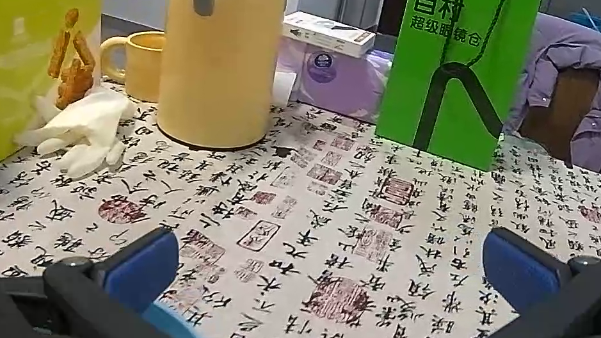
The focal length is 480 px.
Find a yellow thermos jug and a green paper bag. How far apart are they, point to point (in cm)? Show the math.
Yellow thermos jug: at (223, 28), depth ≈ 48.9 cm
Green paper bag: at (459, 57), depth ≈ 61.0 cm
Offset across the image ≈ 28.2 cm
Depth offset = 61.0 - 48.9 = 12.1 cm
Total distance = √(offset across the image² + depth offset²) = √(28.2² + 12.1²) = 30.7 cm
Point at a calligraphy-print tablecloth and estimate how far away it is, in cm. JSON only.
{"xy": [335, 201], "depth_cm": 49.5}
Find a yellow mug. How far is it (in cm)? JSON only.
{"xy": [139, 63], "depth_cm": 60.8}
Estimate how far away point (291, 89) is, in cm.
68.1
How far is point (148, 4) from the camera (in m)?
3.21
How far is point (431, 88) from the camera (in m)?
0.64
